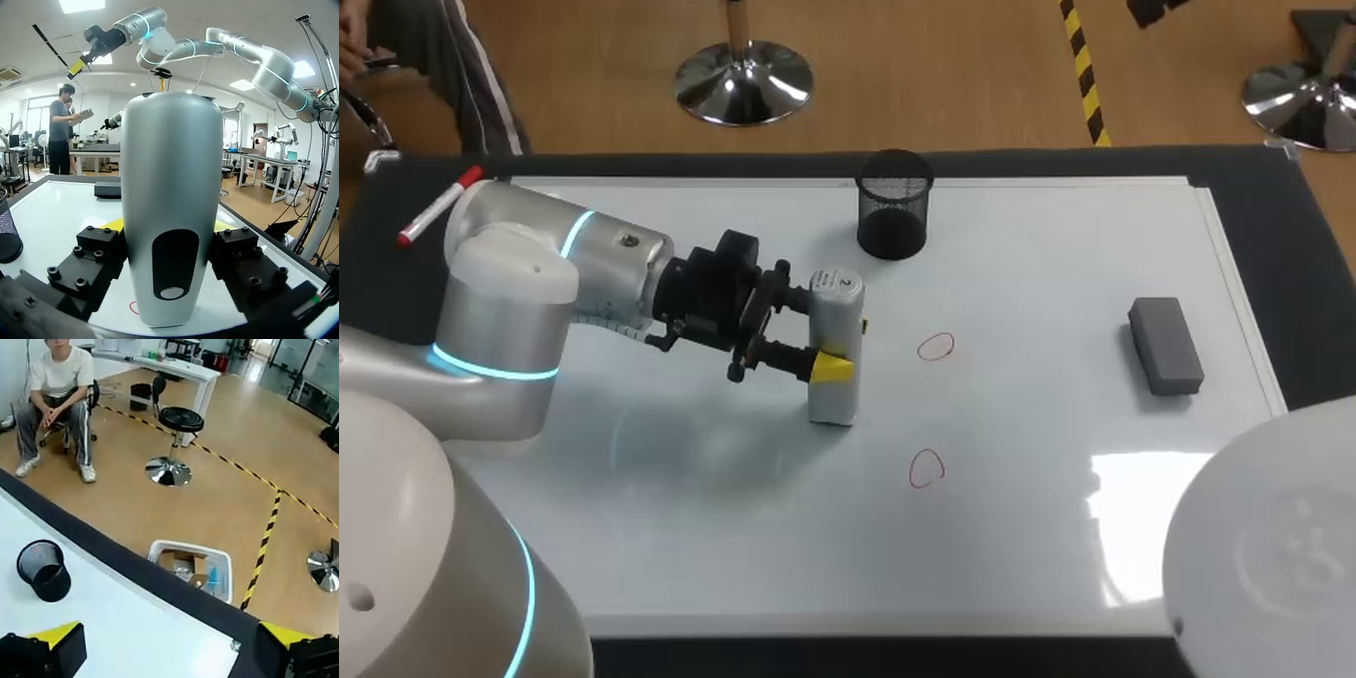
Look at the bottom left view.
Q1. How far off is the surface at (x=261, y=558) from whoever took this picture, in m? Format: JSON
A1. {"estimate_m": 1.554}

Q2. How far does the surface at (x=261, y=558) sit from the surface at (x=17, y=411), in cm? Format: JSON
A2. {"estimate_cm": 213.2}

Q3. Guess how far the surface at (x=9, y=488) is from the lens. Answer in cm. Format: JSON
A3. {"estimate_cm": 57.3}

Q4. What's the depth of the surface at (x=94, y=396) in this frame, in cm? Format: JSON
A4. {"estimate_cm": 175.9}

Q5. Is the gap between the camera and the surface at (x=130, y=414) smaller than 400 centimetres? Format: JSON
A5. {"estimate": true}

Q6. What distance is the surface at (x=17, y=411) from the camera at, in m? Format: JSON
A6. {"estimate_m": 1.465}

